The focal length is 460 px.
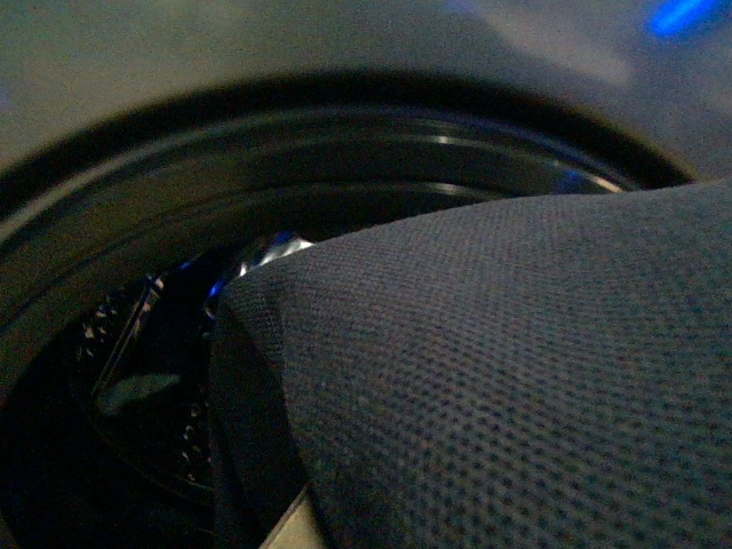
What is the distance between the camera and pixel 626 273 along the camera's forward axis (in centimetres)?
6.8

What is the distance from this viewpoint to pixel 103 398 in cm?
50.3

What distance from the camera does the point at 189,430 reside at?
0.529 metres

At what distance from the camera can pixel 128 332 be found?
1.832 feet

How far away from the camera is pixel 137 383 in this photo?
52.7cm

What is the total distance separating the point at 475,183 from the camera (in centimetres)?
17.4

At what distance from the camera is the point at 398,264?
0.077 metres

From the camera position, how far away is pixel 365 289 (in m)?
0.073

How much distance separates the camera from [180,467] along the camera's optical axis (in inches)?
19.67

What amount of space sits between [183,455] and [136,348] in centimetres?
14.4

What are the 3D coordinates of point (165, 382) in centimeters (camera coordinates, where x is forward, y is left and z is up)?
(54.5, 24.0, -12.2)

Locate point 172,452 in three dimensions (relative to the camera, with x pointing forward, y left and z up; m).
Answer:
(0.506, 0.216, -0.191)

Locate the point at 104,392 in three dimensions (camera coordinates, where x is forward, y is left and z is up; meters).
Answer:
(0.506, 0.291, -0.125)
